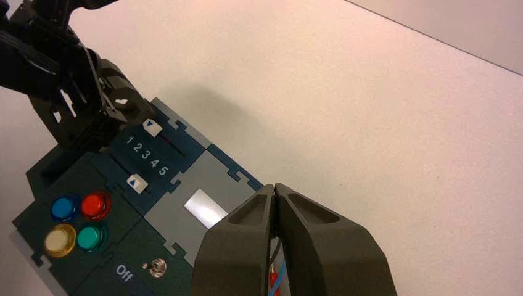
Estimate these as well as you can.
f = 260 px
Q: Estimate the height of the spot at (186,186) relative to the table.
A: 8.6 centimeters
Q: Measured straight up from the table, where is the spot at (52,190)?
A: 9.0 centimeters
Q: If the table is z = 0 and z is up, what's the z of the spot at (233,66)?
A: 0.0 centimeters
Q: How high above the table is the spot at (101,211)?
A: 9.5 centimeters
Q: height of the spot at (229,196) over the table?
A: 8.6 centimeters
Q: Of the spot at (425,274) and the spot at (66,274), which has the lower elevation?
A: the spot at (425,274)
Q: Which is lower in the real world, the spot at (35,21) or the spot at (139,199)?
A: the spot at (139,199)
